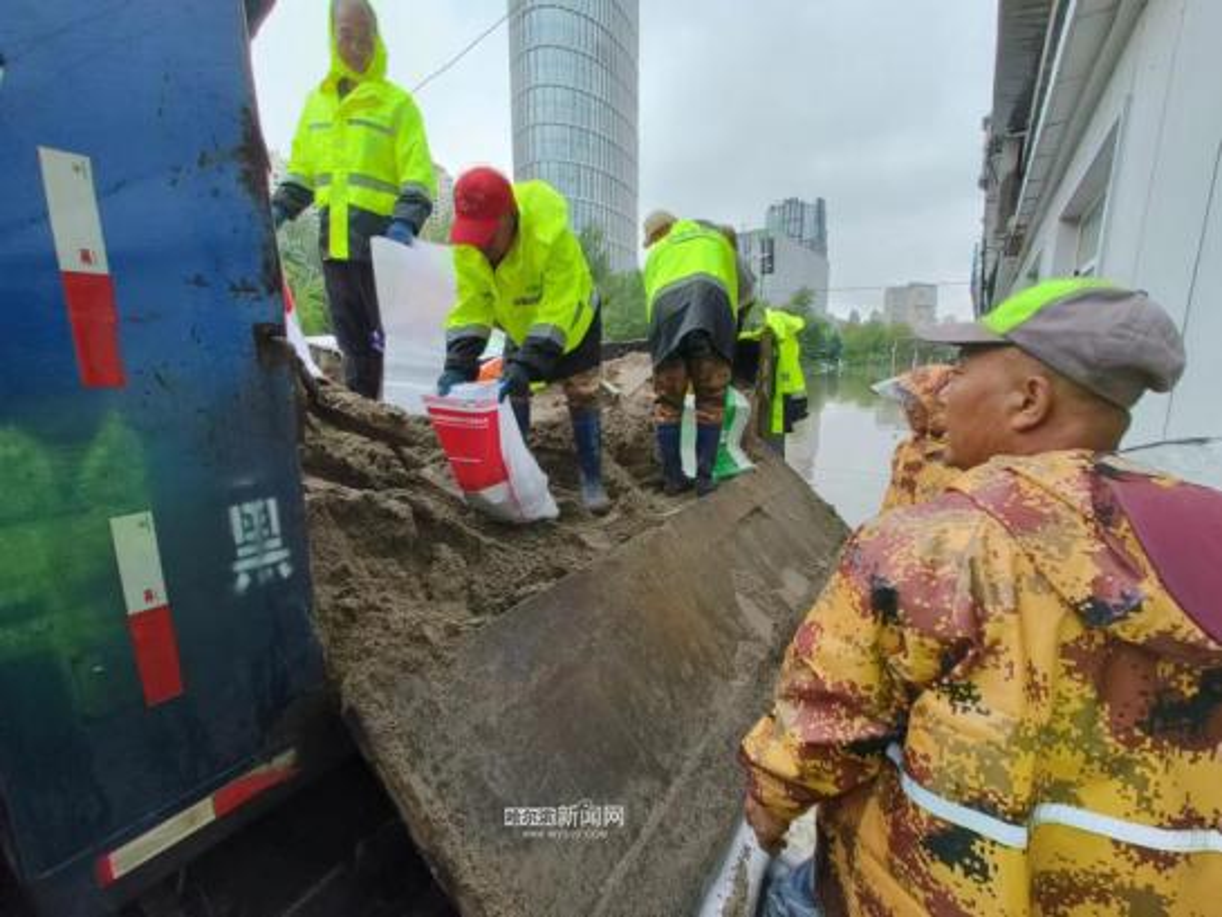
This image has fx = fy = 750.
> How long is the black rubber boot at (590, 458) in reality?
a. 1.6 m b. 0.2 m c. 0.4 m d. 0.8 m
c.
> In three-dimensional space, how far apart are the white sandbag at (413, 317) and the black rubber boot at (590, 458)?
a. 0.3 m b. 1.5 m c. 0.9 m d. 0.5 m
c.
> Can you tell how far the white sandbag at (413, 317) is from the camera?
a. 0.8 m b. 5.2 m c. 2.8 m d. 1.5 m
c.
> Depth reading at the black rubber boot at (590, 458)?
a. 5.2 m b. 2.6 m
b.
